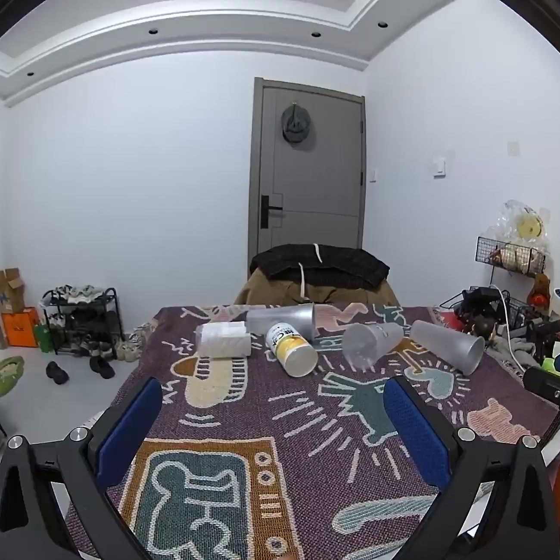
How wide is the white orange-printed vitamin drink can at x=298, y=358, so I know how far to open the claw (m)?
0.058 m, roughly.
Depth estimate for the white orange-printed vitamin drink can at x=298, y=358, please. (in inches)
It's 17.5 in away.
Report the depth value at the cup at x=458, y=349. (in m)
The camera is 0.432 m from the cup at x=458, y=349.
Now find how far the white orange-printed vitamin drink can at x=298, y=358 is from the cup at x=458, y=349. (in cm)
Straight line: 33.3 cm.
